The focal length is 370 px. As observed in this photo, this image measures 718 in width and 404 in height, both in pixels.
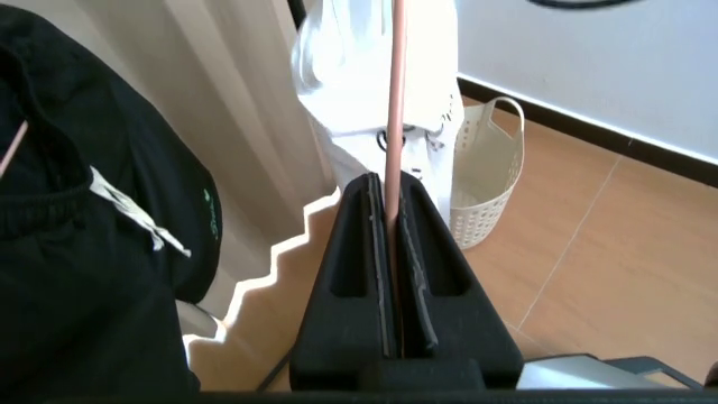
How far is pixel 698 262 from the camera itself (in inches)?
45.25

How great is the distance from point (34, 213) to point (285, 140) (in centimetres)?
87.5

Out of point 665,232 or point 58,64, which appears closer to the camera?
point 58,64

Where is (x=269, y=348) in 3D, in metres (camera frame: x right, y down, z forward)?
(-0.286, 0.489, 1.194)

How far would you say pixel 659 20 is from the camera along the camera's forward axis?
108.6 cm

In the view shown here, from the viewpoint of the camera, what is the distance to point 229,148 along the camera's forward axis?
1000 mm

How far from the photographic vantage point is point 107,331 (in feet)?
1.228

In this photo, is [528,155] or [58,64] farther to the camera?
[528,155]

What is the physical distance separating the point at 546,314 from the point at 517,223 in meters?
0.339

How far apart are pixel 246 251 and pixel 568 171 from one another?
49.28 inches

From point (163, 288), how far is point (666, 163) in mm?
1657

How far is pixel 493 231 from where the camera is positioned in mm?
1332

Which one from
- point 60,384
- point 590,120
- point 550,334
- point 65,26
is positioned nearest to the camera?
point 60,384

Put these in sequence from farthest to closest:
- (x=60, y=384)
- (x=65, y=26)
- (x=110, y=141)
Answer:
1. (x=65, y=26)
2. (x=110, y=141)
3. (x=60, y=384)

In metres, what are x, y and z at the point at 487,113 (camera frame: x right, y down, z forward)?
(0.422, -0.278, 1.182)

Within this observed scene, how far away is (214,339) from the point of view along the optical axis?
123.2 centimetres

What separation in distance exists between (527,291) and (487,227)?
0.289m

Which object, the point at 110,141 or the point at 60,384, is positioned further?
the point at 110,141

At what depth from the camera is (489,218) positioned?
3.442ft

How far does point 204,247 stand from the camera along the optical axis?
629 millimetres

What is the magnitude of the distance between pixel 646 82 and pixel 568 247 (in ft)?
2.004

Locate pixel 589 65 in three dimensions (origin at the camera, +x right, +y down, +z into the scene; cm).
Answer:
(82.9, -47.7, 129.5)

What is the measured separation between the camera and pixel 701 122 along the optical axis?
120.6cm
